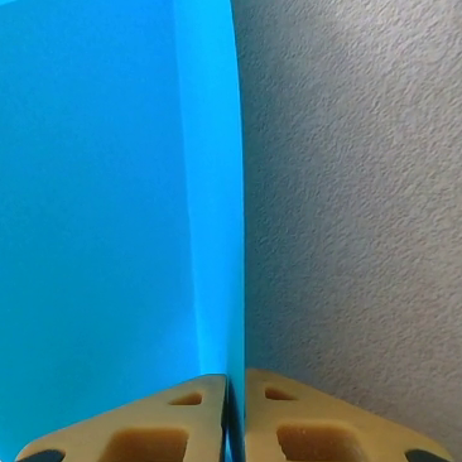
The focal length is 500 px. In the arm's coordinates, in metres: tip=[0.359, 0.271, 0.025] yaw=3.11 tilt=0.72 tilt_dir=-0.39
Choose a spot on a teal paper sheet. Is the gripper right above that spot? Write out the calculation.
Teal paper sheet: at (37, 172)
Spot straight below the gripper: (273, 367)
Error right in the image ≈ -0.041 m
Error up in the image ≈ 0.040 m
Image right, in the arm's axes = (cos(yaw), sin(yaw)) = (cos(3.11), sin(3.11)) = (-1.000, 0.032)
Image up, in the arm's axes = (-sin(yaw), cos(yaw)) = (-0.032, -1.000)
Move = error right × image right + error up × image up = -0.041 × (-1.000, 0.032) + 0.040 × (-0.032, -1.000) = (0.040, -0.041) m
Goal = tip + move = (0.359, 0.271) + (0.040, -0.041) = (0.399, 0.230) m
Distance to move = √(0.040² + (-0.041)²) = 0.057 m
Lined up (within 0.02 m)? 0.057 ≥ 0.02, so no
